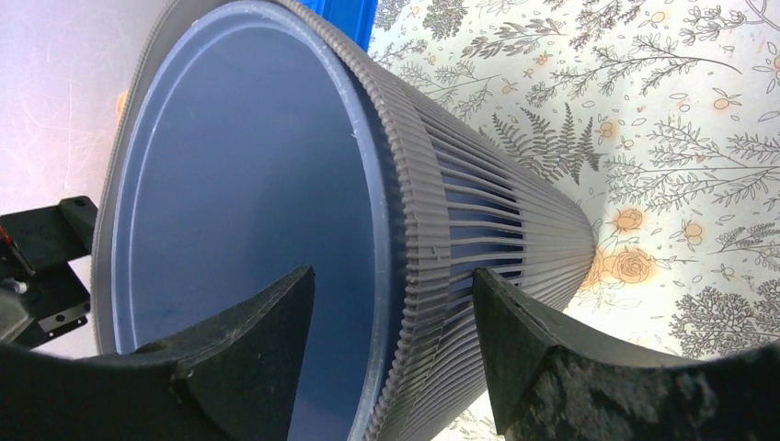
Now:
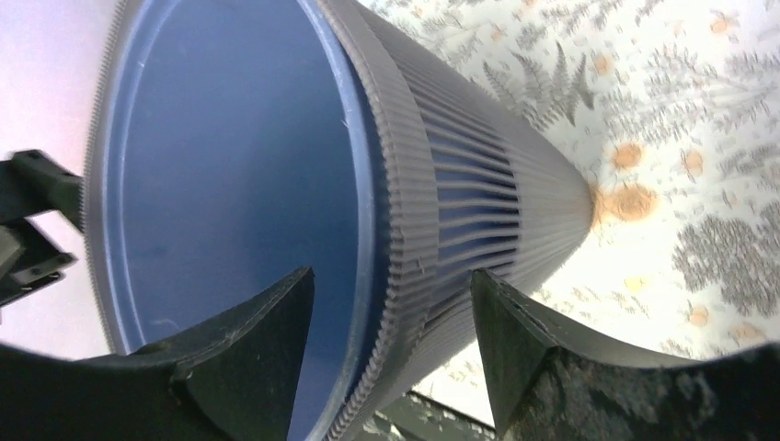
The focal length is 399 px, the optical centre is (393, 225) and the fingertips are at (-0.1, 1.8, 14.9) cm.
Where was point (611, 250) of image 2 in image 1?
[609, 310]
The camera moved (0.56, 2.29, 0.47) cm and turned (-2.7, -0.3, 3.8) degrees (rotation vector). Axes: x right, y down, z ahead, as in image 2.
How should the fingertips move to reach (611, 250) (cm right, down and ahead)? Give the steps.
In image 1: (609, 310)
Lens distortion: small
Without the rotation = (609, 310) rotated by (2.7, 0.3, -3.8) degrees = (614, 276)
Parallax in y = 276 - 250 = 26 px
Pixels from centre = 276 - 225 = 51 px
Depth = (focal length · move down - pixels from centre · move ahead) / parallax = (399 · 2.29 - 51 · 0.47) / 26 = (913.71 - 23.97) / 26 = 889.74 / 26 = 34.2 cm
Right of the camera = (x - centre x) · depth / focal length = (611 - 393) · 34.2 / 399 = 18.7 cm
Down from the camera = (y - centre y) · depth / focal length = (250 - 225) · 34.2 / 399 = 2.1 cm
Offset = (right, down, depth) - fingertips = (18.7, 2.1, 34.2) - (-0.1, 1.8, 14.9) = (18.8, 0.3, 19.3) cm
Between the fingers? no
